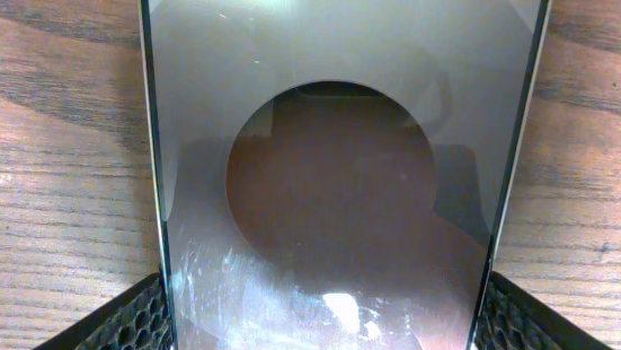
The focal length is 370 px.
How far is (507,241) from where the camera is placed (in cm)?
9.6

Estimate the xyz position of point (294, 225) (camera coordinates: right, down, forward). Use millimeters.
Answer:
(-3, 11, 81)

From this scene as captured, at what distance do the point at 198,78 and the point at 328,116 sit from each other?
0.087ft

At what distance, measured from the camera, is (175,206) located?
80mm

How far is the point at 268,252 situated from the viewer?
0.084 m

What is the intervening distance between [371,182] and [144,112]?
0.172ft

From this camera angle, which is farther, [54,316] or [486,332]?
[54,316]

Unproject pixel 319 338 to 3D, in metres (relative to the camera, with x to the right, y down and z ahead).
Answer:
(0.002, 0.041, 0.092)

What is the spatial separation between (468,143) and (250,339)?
0.229 feet

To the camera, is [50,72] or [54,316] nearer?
[50,72]

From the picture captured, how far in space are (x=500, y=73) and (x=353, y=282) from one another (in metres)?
0.055

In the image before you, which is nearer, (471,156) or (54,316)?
(471,156)

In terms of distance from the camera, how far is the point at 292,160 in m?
0.076

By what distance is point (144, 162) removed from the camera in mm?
86

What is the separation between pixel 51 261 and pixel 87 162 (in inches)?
1.18

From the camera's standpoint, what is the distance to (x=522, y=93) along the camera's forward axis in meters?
0.073

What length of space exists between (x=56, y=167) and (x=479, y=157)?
0.095m

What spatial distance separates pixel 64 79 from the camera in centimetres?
7.9

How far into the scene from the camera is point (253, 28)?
0.223ft

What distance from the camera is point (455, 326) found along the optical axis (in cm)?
9.1

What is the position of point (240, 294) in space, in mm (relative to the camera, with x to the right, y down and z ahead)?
(-17, 28, 88)
